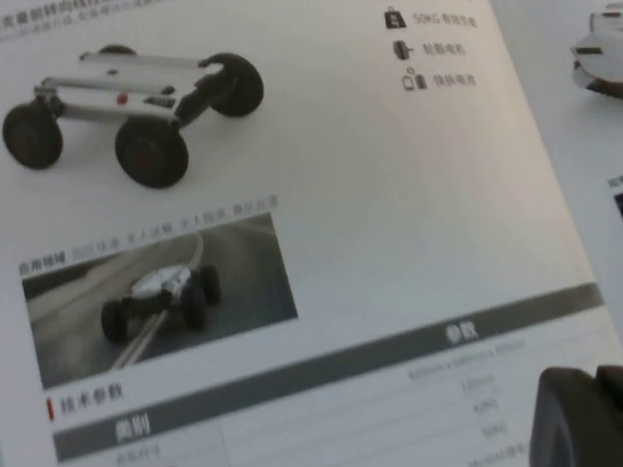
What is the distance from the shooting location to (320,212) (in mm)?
227

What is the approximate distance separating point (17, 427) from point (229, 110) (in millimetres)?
119

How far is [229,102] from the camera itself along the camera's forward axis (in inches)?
9.20

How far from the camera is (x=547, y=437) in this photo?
108mm

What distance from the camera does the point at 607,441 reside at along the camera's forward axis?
0.085 metres

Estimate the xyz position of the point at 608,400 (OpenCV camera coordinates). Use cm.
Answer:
(4.2, 2.3, 9.6)

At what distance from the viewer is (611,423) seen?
0.293ft

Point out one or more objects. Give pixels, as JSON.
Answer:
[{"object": "four-wheeled rover", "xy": [131, 105]}]

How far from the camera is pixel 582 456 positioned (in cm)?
8.3

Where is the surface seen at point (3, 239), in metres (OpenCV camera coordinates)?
(-0.097, 0.002, 0.220)

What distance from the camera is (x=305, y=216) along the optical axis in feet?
0.744

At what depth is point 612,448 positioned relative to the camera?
8.3cm
